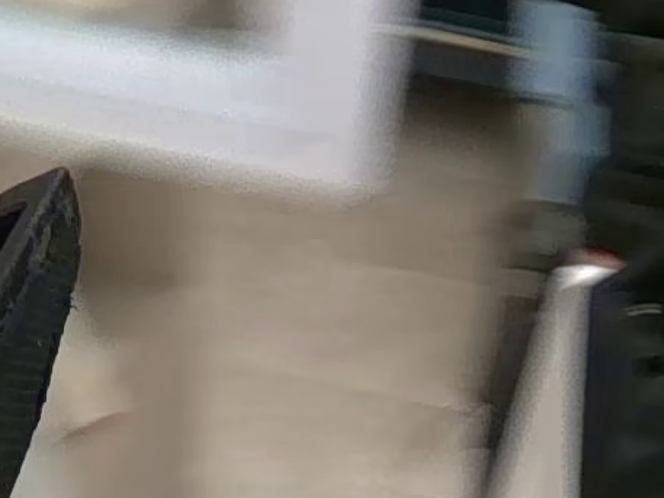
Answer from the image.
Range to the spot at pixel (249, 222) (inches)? 76.5
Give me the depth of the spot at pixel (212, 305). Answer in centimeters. 173.5
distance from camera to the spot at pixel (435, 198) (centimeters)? 212.1
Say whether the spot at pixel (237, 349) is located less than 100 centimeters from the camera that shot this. no
